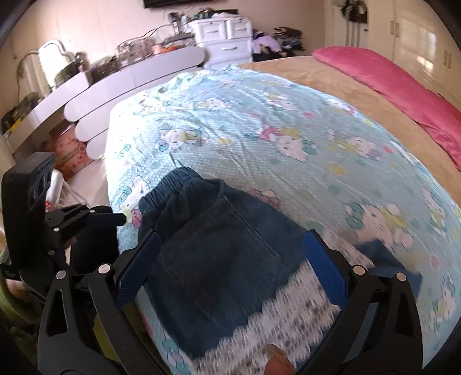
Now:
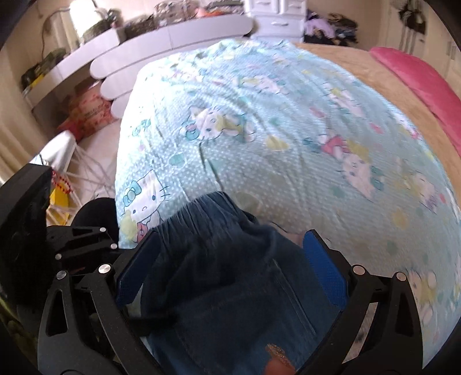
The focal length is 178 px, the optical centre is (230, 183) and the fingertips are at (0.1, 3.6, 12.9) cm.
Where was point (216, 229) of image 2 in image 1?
[185, 181]
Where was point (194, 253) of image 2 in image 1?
[172, 199]
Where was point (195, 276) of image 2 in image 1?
[174, 214]
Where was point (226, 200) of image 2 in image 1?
[189, 169]
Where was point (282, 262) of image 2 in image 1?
[231, 198]
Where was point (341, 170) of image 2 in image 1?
[275, 148]
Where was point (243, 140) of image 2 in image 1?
[200, 144]
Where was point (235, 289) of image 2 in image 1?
[203, 218]
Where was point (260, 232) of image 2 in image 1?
[214, 182]
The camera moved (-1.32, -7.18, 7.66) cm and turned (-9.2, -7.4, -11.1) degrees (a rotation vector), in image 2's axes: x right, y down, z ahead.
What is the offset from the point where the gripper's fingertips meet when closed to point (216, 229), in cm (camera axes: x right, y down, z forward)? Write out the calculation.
In image 1: (185, 181)
Lens distortion: small
Without the rotation = (185, 181) rotated by (9.2, 7.4, 11.1) degrees = (212, 146)
Parallax in y = 146 - 229 = -83 px
Pixels from centre = 146 - 183 = -37 px
Depth = (focal length * move down - pixels from centre * move ahead) / parallax = (178 * (-7.18) - (-37) * 7.66) / (-83) = (-1278.04 - (-283.42)) / (-83) = -994.62 / (-83) = 12.0 cm
Right of the camera = (x - centre x) * depth / focal length = (216 - 230) * 12.0 / 178 = -0.9 cm
Down from the camera = (y - centre y) * depth / focal length = (229 - 183) * 12.0 / 178 = 3.1 cm
Offset = (right, down, depth) - fingertips = (-0.9, 3.1, 12.0) - (0.1, 3.6, 12.9) = (-1.0, -0.5, -0.9) cm
Between the fingers? yes
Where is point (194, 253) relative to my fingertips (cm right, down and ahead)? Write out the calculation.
In image 1: (172, 199)
Lens distortion: small
Without the rotation = (172, 199) rotated by (9.2, 7.4, 11.1) degrees = (197, 161)
Parallax in y = 161 - 253 = -92 px
Pixels from centre = 161 - 183 = -22 px
Depth = (focal length * move down - pixels from centre * move ahead) / parallax = (178 * (-7.18) - (-22) * 7.66) / (-92) = (-1278.04 - (-168.52)) / (-92) = -1109.52 / (-92) = 12.1 cm
Right of the camera ≈ -2.6 cm
Down from the camera ≈ 5.1 cm
Offset = (right, down, depth) - fingertips = (-2.6, 5.1, 12.1) - (0.1, 3.6, 12.9) = (-2.7, 1.5, -0.8) cm
Between the fingers? maybe
